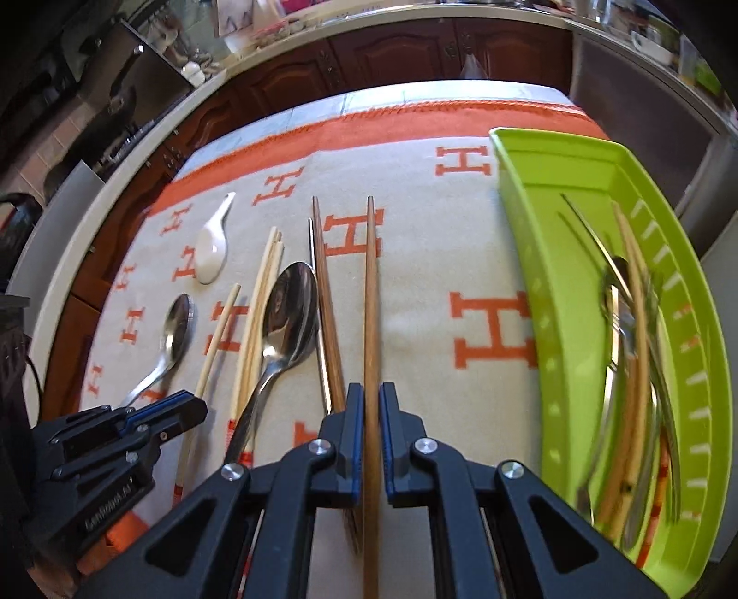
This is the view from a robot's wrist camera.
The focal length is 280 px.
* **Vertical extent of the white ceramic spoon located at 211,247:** 1.8 cm
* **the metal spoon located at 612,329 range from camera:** 11.2 cm
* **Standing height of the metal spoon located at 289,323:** 2.2 cm
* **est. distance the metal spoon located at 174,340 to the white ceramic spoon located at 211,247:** 8.6 cm
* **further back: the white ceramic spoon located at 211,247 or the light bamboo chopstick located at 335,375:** the white ceramic spoon
